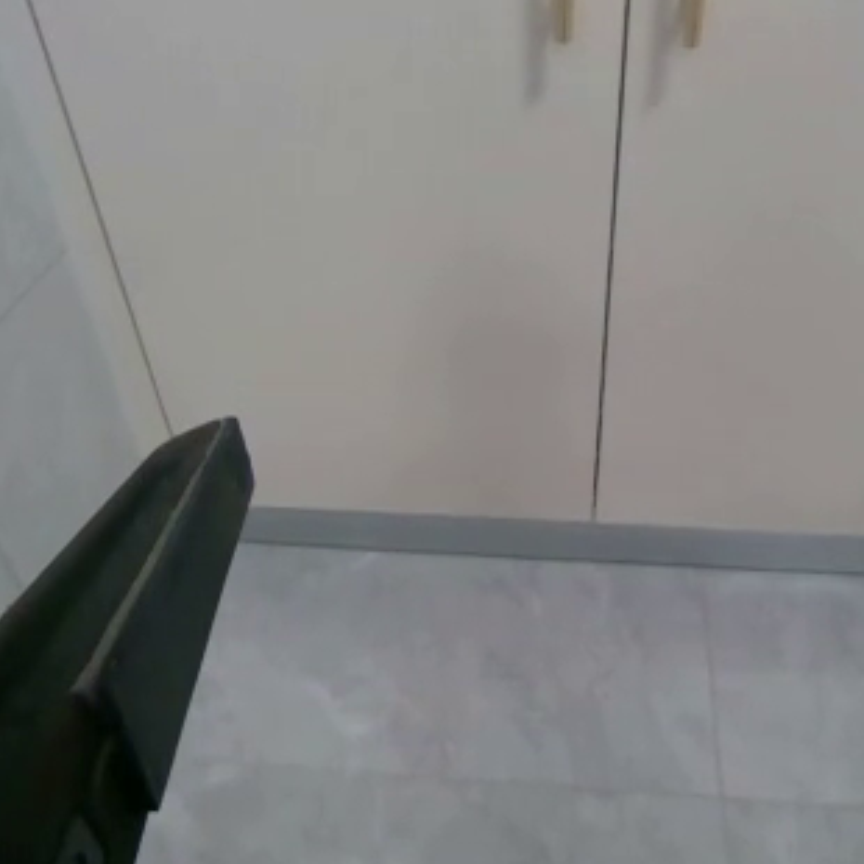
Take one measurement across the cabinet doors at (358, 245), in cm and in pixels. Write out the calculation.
Physical size: about 38.6 cm
Endpoints: (115, 245), (606, 245)
Apparent size = 606 - 115 = 491 px
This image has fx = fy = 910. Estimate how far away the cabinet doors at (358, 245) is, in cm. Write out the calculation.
Distance from the camera = focal length * physical size / apparent size = 910 * 38.6 / 491 = 71.5 cm
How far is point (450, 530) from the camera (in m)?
0.997
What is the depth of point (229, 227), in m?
0.695
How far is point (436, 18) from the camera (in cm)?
58.0
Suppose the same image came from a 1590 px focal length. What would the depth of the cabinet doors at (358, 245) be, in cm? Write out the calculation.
Distance from the camera = focal length * physical size / apparent size = 1590 * 38.6 / 491 = 125.0 cm
